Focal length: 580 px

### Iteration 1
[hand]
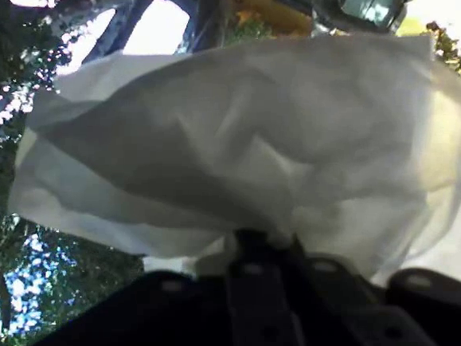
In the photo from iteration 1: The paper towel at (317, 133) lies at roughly 0.135m from the camera.

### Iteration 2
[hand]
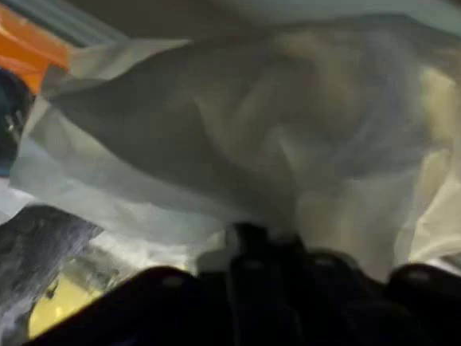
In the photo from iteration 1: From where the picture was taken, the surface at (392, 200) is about 0.140m away.
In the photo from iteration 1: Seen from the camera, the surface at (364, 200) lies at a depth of 0.139m.
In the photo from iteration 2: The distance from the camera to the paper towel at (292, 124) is 0.147m.
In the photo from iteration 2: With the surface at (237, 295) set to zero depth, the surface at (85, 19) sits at 0.205m.
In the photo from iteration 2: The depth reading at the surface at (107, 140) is 0.148m.
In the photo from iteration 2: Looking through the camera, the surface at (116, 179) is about 0.149m away.
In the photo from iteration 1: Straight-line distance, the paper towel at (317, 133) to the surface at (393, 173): 0.020m.
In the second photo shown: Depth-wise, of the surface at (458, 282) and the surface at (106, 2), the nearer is the surface at (458, 282).
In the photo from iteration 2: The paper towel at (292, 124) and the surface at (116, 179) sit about 0.047m from each other.
